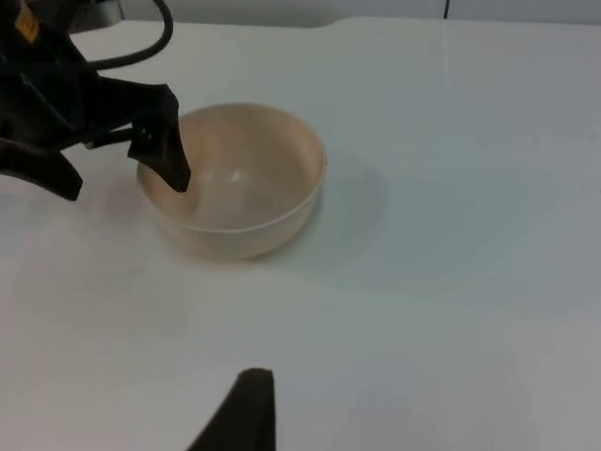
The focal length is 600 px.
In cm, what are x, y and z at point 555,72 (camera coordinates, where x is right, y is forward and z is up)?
(27.2, 65.7, 16.3)

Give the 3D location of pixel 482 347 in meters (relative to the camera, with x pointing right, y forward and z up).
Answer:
(0.132, 0.434, -0.088)

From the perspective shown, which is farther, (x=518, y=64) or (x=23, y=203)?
(x=518, y=64)

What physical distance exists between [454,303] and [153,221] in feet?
0.853

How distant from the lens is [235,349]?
17.17 inches

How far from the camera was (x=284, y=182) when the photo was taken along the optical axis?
533mm

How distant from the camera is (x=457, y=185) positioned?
0.546 meters

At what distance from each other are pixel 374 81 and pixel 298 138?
0.188 m

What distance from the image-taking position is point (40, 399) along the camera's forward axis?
1.357ft

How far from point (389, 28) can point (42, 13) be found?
45.9 centimetres

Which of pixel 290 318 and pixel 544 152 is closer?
pixel 290 318

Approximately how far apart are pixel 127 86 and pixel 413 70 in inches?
14.32

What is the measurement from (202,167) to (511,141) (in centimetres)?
29.4

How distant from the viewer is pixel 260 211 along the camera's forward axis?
0.526 m

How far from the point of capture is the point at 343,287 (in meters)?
0.472

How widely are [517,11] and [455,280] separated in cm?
40.0

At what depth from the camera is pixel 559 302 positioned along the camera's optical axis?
0.459 metres

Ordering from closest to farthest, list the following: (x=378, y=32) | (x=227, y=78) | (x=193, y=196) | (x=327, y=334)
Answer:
1. (x=327, y=334)
2. (x=193, y=196)
3. (x=227, y=78)
4. (x=378, y=32)

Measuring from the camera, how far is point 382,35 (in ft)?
2.340

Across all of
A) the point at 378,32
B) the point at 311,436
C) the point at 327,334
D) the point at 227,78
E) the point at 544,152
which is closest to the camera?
the point at 311,436

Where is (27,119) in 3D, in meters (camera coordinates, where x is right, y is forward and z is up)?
(-0.159, 0.357, 0.062)

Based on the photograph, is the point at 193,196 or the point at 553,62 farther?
the point at 553,62

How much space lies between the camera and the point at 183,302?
0.465 m
